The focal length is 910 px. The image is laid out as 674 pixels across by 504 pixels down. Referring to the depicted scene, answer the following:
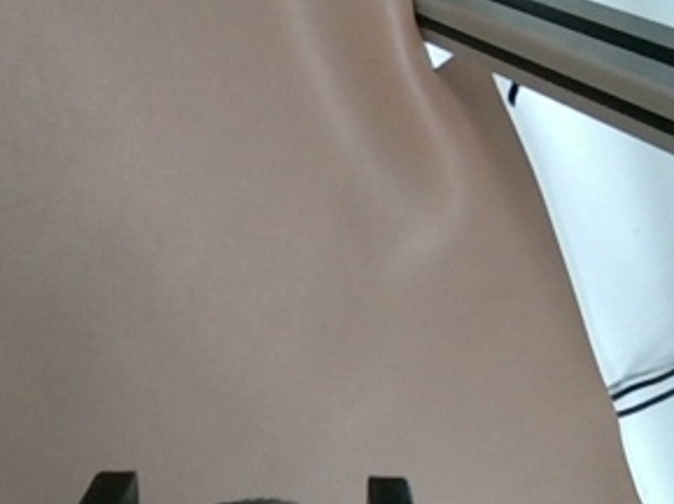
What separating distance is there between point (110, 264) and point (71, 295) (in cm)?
2.7

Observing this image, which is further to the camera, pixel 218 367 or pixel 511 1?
pixel 218 367

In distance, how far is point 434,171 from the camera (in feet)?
1.963

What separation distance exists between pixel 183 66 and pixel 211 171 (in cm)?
6.5

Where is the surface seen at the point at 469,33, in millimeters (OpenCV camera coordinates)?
(73, -121, 498)

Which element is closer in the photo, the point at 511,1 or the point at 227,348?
the point at 511,1

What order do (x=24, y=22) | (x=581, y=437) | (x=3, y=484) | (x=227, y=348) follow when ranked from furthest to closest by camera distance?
(x=581, y=437) → (x=227, y=348) → (x=3, y=484) → (x=24, y=22)

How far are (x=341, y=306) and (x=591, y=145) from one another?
9.03 inches

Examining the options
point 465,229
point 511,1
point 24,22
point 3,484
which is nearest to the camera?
point 24,22

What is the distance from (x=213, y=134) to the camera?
50.1 centimetres

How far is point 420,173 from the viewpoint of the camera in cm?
59.2

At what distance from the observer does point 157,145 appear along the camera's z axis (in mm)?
486

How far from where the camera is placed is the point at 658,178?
28.96 inches

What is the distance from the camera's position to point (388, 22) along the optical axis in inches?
20.74

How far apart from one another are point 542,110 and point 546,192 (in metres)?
0.069

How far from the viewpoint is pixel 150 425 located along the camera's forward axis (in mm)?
563

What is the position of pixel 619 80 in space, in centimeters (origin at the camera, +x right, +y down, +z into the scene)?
(12.8, -7.8, 41.0)

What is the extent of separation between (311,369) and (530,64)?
0.860 feet

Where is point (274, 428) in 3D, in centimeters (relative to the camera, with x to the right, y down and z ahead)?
(-4.4, 12.0, 62.2)

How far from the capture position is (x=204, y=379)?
22.48 inches

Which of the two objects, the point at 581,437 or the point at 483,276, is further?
the point at 581,437

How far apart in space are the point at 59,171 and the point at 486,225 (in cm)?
31.2

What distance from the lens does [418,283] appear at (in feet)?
2.090
